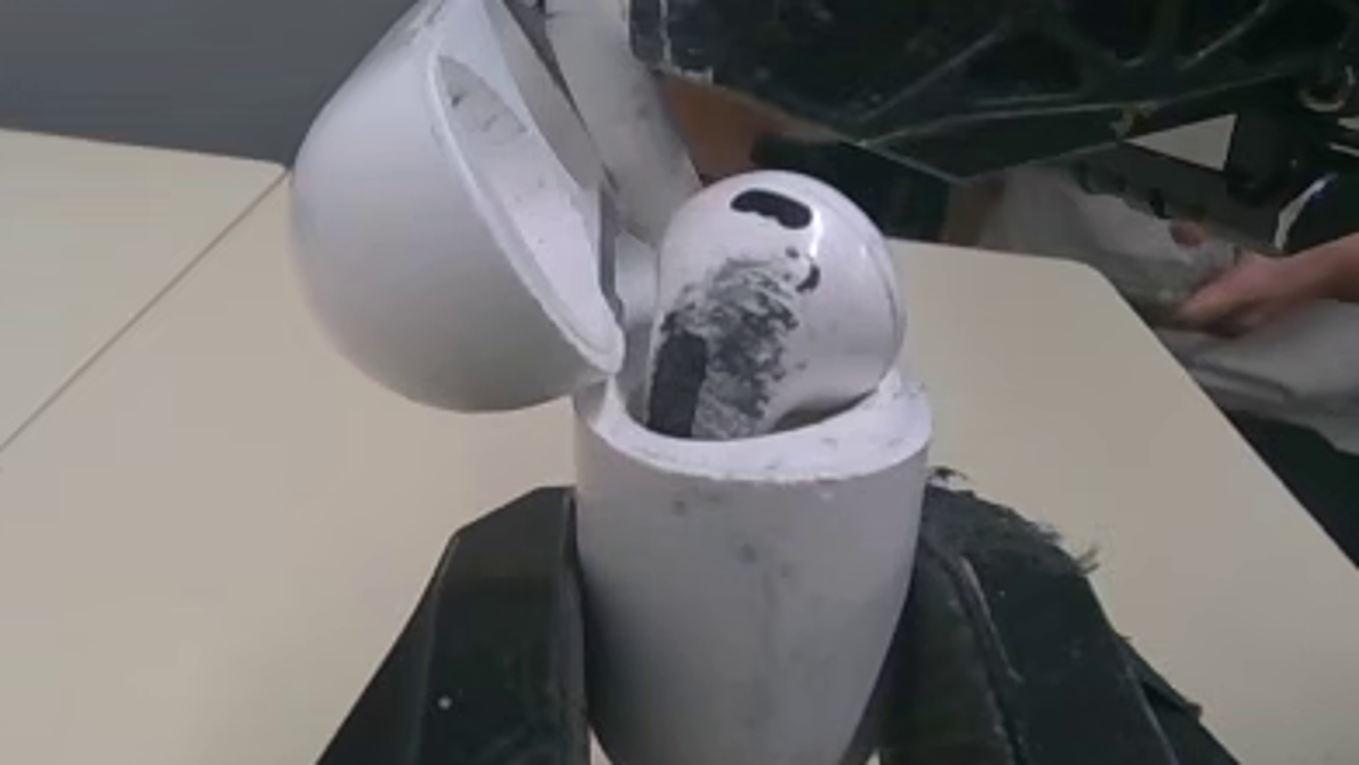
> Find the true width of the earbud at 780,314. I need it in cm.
1.4 cm
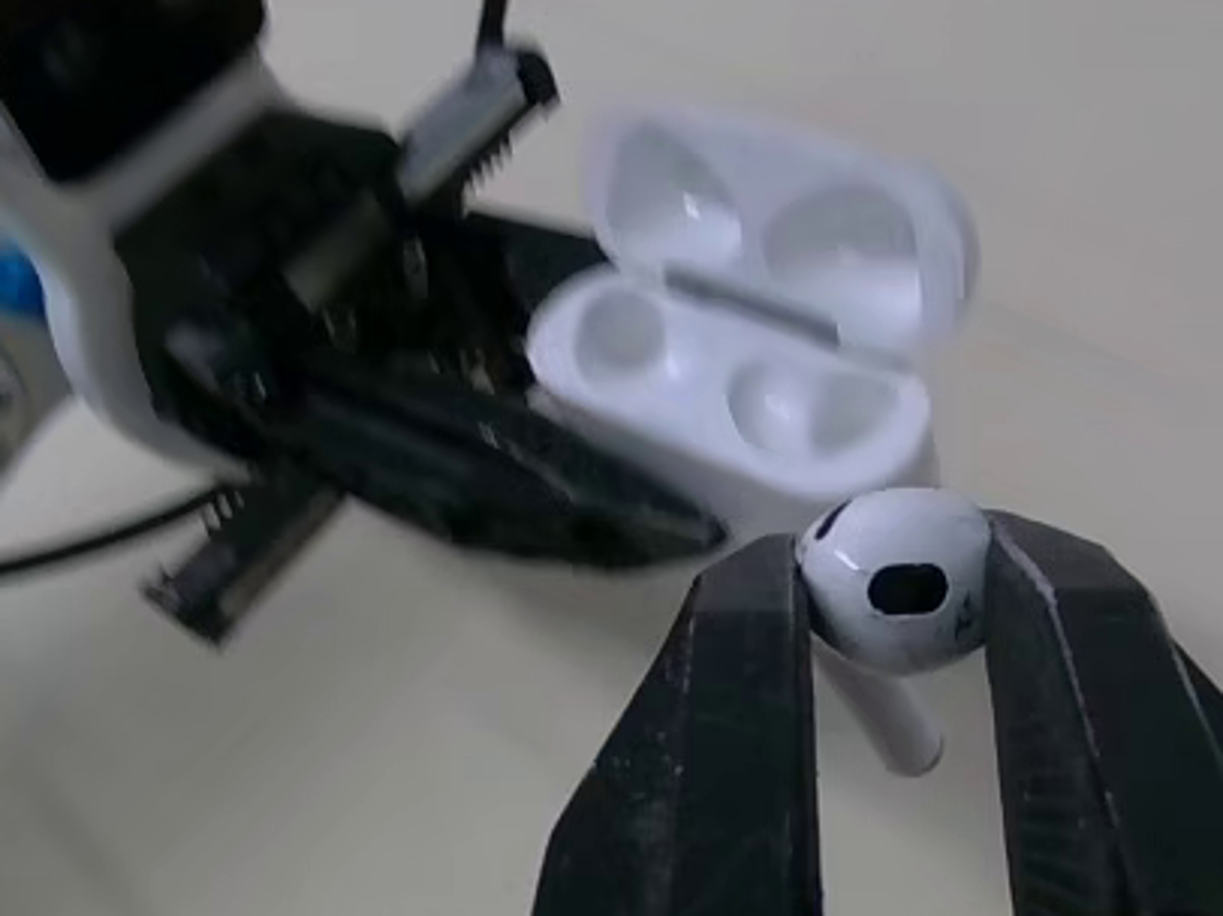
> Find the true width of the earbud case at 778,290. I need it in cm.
4.4 cm
